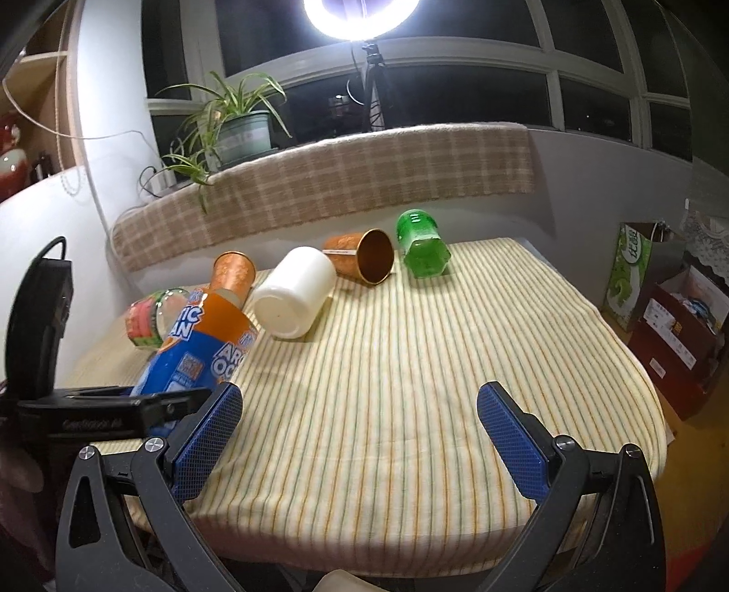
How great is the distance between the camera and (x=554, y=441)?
0.203 ft

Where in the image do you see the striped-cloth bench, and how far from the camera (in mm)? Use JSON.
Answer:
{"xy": [411, 387], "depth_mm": 222}

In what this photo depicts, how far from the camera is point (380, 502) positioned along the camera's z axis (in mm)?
143

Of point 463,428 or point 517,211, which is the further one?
point 517,211

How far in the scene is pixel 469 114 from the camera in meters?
0.990

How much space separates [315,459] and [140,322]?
27.4 cm

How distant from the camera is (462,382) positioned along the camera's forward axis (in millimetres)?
215

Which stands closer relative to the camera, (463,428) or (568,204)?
(463,428)

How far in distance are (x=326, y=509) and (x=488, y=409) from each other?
0.416ft

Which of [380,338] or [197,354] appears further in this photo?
[380,338]

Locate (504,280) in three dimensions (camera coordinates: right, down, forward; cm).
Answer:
(17.8, -2.0, 32.8)

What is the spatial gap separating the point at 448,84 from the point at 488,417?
4.276 ft

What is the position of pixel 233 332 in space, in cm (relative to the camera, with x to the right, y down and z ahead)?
(-9.3, 2.5, 18.3)

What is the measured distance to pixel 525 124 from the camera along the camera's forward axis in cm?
98.0

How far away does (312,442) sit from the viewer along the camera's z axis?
0.624 ft

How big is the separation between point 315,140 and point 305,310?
3.582ft

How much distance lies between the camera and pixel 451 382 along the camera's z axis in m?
0.217

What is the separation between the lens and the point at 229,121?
0.457 meters
